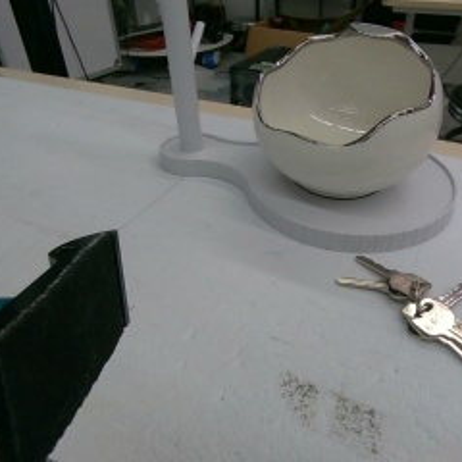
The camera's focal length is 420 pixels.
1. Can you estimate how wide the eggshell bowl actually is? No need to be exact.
126 mm.
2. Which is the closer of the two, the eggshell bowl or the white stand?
The white stand.
